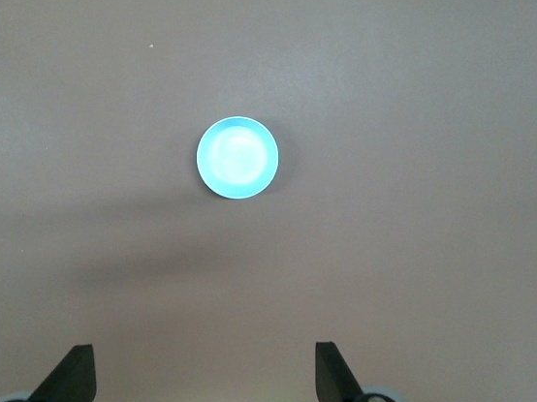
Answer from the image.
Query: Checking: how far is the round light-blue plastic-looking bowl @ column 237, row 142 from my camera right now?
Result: 58.1 centimetres.
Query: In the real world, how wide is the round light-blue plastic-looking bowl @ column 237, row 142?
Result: 12.4 centimetres.
